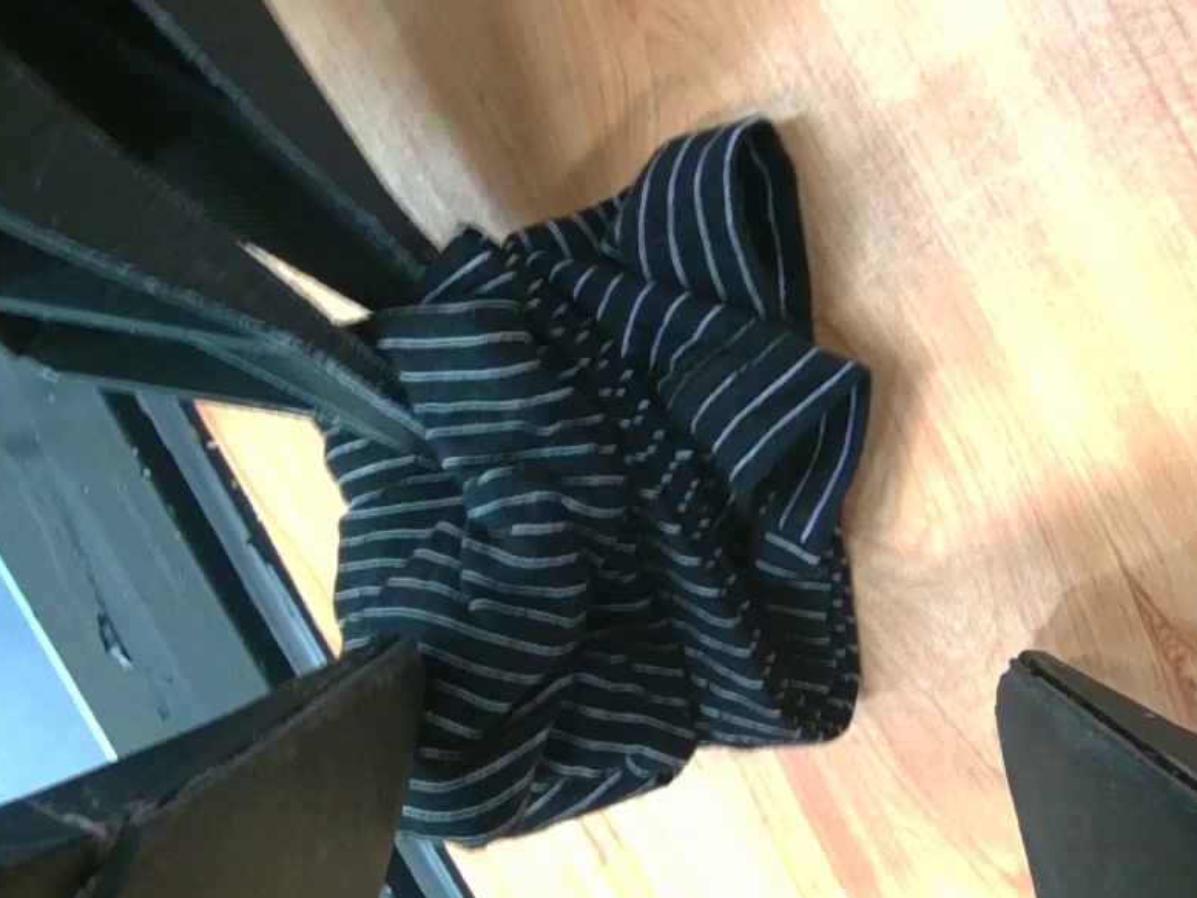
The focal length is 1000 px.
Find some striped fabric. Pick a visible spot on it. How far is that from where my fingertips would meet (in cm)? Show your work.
Where the fingertips would meet: at (705, 667), depth ≈ 14.9 cm
Striped fabric: at (602, 550), depth ≈ 15.4 cm
Ahead = object depth - fingertip depth = 15.4 - 14.9 = 0.5 cm
Right of the fingertips ≈ -1.6 cm
Down from the fingertips ≈ -1.7 cm
Distance = √(ahead² + right² + down²) = √(0.5² + (-1.6)² + (-1.7)²) = 2.4 cm
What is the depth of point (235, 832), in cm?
9.4
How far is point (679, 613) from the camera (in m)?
0.162
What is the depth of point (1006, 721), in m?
0.142
